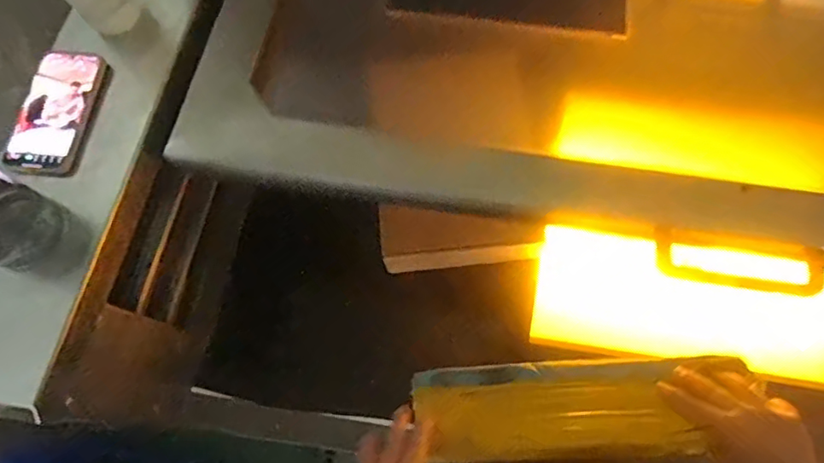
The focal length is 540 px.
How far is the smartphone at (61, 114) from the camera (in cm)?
66.3
